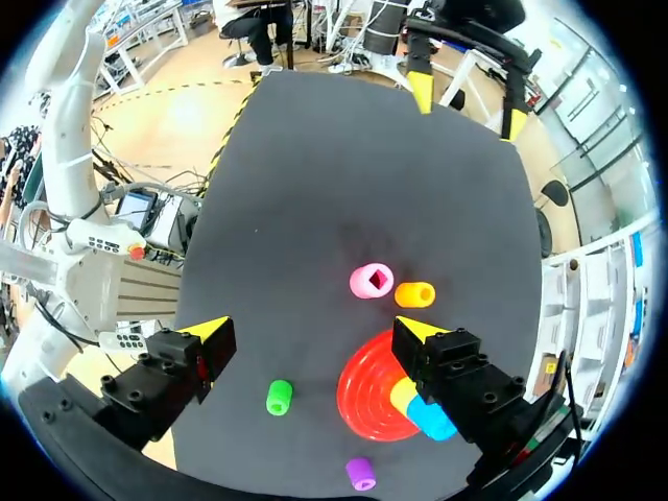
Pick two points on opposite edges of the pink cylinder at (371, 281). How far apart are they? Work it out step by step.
Real size ≈ 3.5 cm
Edges: (371, 263), (371, 297)
Size in the image = 297 - 263 = 34 px
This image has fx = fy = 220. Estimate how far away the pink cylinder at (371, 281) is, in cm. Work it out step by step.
Depth = focal length * real size / size in the image = 220 * 3.5 / 34 = 22.6 cm
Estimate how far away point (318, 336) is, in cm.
24.7
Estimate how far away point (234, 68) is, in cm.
131.5
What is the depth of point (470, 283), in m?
0.27
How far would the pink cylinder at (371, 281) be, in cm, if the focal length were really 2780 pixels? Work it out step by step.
Depth = focal length * real size / size in the image = 2780 * 3.5 / 34 = 286.2 cm
